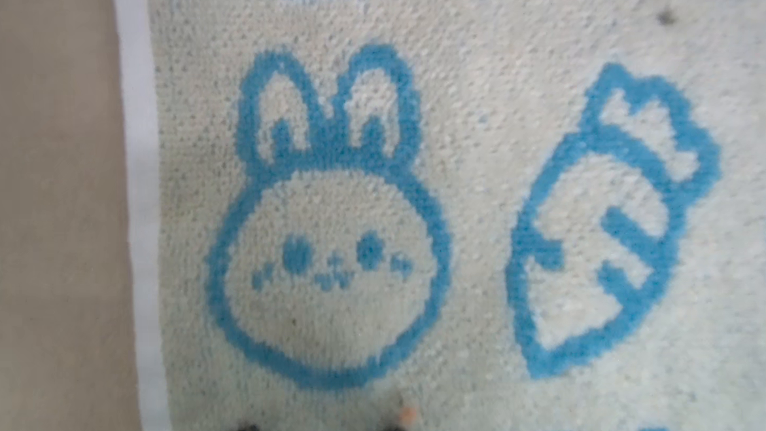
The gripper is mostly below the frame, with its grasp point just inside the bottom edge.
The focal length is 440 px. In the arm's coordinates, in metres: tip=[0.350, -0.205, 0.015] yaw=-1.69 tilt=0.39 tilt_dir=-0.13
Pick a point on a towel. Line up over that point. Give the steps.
Towel: at (558, 40)
Spot straight below the gripper: (318, 413)
Offset right in the image ≈ 0.050 m
Offset up in the image ≈ 0.073 m
Image right, in the arm's axes = (cos(yaw), sin(yaw)) = (cos(-1.69), sin(-1.69)) = (-0.119, -0.993)
Image up, in the arm's axes = (-sin(yaw), cos(yaw)) = (0.993, -0.119)
Move = offset right · image right + offset up · image up = 0.050 · (-0.119, -0.993) + 0.073 · (0.993, -0.119) = (0.067, -0.058) m
New position = tip + move = (0.350, -0.205) + (0.067, -0.058) = (0.417, -0.263) m
Distance to move = √(0.067² + (-0.058)²) = 0.089 m
Lined up before the move (within 0.02 m)? 0.089 ≥ 0.02, so no
